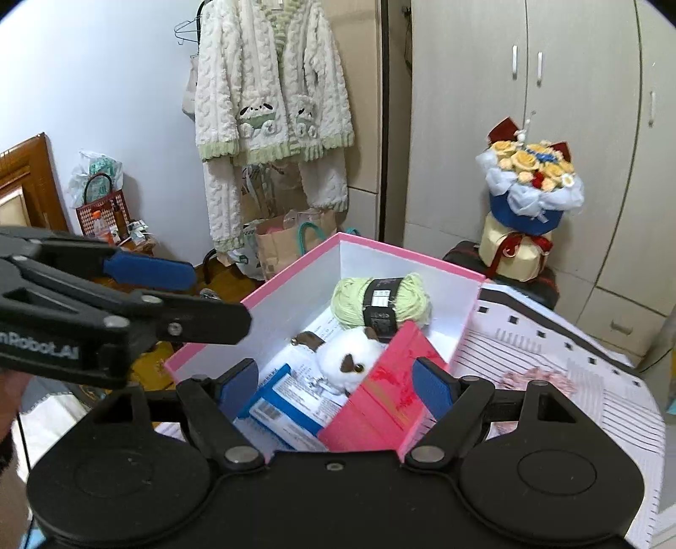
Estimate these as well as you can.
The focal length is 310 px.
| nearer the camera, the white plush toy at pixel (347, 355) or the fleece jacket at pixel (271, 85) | The white plush toy. |
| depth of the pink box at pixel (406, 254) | 37.8 cm. |
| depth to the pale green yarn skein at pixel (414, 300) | 34.7 cm. |
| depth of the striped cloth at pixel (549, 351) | 37.6 cm. |
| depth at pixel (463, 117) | 75.9 cm. |
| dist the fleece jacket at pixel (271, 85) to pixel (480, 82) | 61.4 cm. |
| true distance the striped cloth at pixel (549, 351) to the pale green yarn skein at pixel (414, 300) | 23.9 cm. |
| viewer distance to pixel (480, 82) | 67.0 cm. |
